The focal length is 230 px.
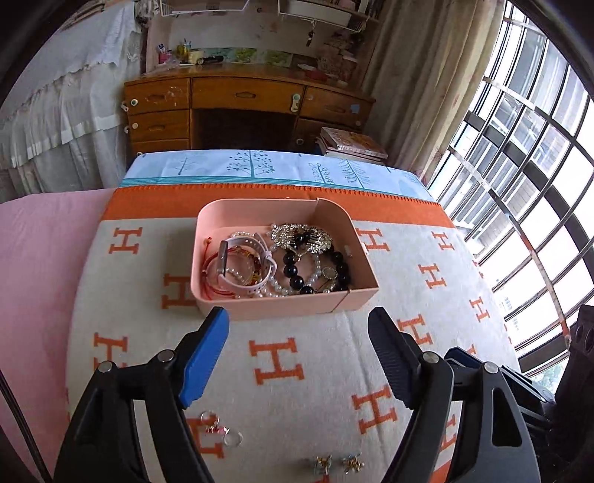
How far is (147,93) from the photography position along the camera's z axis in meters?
0.663

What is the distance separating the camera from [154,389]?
0.054 metres

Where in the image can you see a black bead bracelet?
(294,275)

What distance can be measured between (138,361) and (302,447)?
0.566 feet

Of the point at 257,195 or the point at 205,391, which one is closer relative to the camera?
the point at 205,391

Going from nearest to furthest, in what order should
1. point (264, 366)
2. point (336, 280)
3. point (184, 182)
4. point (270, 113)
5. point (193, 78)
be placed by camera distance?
1. point (264, 366)
2. point (336, 280)
3. point (184, 182)
4. point (193, 78)
5. point (270, 113)

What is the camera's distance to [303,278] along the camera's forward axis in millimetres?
259

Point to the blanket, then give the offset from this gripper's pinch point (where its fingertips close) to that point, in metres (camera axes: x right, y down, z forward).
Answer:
[282,371], offset (-0.012, 0.077, 0.063)

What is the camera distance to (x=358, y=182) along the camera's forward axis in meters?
0.424

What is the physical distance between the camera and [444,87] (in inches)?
18.71

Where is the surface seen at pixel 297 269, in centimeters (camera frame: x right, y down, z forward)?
(0.3, 2.0, 26.5)

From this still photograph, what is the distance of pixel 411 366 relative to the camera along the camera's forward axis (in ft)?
0.225

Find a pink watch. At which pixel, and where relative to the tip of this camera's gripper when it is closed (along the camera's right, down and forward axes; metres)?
[241,266], offset (-0.060, -0.018, 0.115)

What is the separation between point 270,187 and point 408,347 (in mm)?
318

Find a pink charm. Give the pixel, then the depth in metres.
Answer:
(215, 428), 0.145 metres

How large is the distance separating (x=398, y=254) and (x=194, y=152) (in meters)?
0.410

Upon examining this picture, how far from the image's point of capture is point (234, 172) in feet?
1.189

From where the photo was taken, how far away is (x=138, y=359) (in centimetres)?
16.4

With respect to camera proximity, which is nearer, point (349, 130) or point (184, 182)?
point (184, 182)

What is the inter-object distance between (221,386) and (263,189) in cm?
27.9

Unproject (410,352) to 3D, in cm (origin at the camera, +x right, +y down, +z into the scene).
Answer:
(4.5, 3.9, 7.5)

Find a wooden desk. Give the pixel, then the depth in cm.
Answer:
(241,108), 84.7 cm

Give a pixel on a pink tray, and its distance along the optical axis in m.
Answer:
[285, 307], 0.205 m
